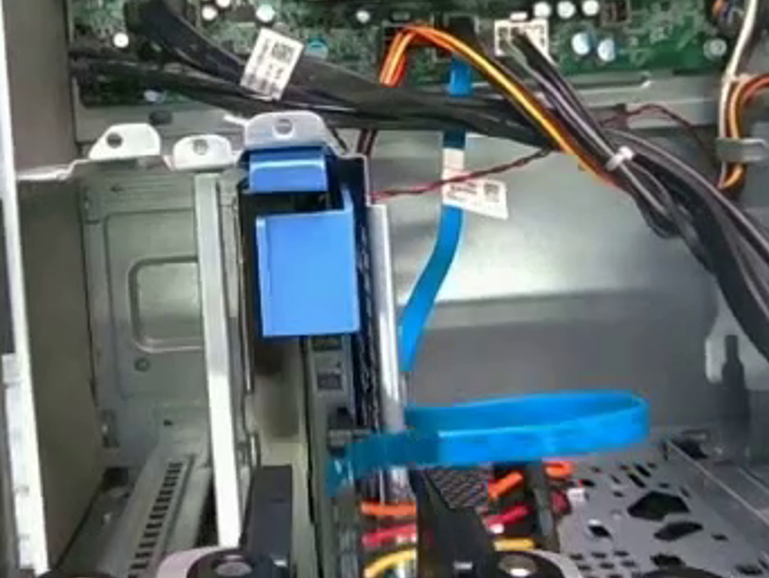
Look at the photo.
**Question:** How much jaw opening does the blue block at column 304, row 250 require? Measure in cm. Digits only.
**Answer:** 2.1

